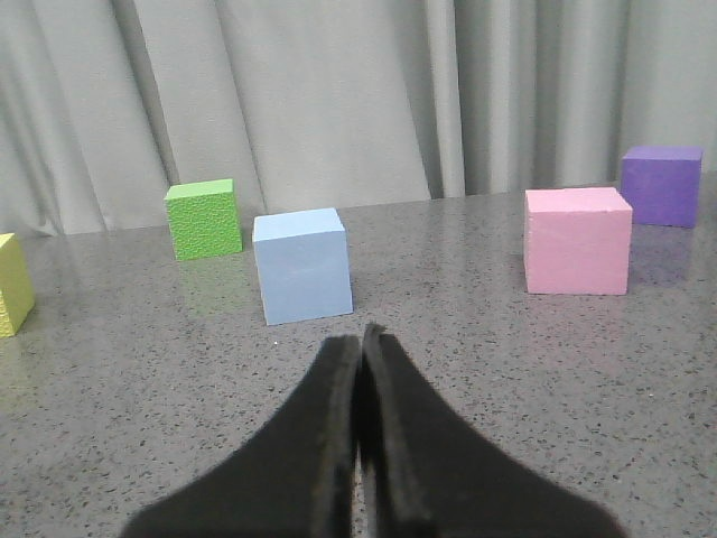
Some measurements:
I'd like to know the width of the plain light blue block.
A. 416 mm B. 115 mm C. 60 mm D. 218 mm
C
